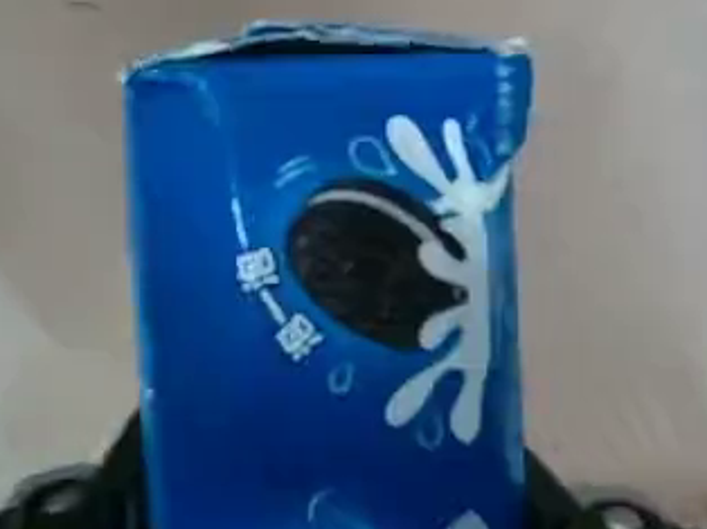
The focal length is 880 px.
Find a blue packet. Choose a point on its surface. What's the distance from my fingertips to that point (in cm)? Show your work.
Where the fingertips would meet: pixel (331, 421), depth ≈ 15.6 cm
Blue packet: pixel (320, 199), depth ≈ 9.7 cm
Ahead = object depth - fingertip depth = 9.7 - 15.6 = -5.9 cm
Right of the fingertips ≈ 0.2 cm
Down from the fingertips ≈ -4.4 cm
Distance = sqrt(ahead^2 + right^2 + down^2) = sqrt((-5.9)^2 + 0.2^2 + (-4.4)^2) = 7.4 cm
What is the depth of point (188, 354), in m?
0.101
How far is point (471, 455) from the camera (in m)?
0.103
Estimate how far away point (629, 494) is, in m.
0.693
